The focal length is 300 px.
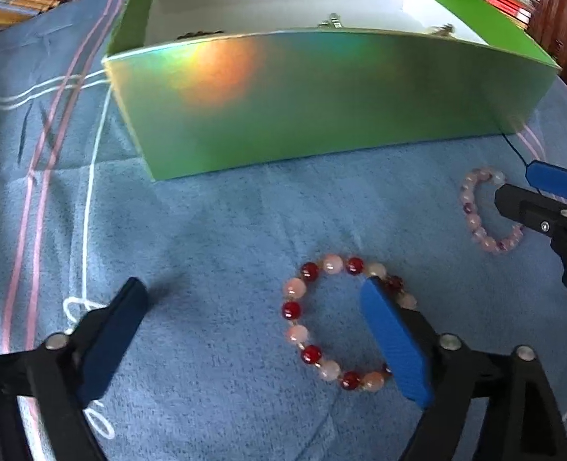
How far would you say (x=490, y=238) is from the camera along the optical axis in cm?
13.9

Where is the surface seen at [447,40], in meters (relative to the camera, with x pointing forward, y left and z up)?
(0.095, -0.072, 0.076)

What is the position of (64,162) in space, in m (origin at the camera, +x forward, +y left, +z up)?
(0.138, 0.126, 0.037)

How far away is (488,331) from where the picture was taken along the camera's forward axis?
0.388ft

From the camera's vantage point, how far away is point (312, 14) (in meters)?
0.23

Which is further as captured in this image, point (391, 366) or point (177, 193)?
point (177, 193)

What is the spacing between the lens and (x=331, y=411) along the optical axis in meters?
0.10

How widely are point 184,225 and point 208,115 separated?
0.165 feet

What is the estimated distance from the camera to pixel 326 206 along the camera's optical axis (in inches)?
5.56

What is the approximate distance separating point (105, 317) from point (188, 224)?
6.3cm

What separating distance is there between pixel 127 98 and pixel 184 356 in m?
0.10

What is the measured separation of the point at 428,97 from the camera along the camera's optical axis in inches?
5.02

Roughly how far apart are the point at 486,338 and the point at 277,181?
13.3 cm

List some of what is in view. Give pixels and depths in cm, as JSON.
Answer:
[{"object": "blue striped cloth", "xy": [203, 231], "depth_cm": 13.0}]

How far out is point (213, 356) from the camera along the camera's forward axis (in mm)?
108

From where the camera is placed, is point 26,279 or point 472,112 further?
point 472,112

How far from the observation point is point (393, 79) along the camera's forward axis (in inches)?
4.40

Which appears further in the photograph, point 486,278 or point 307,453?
point 486,278
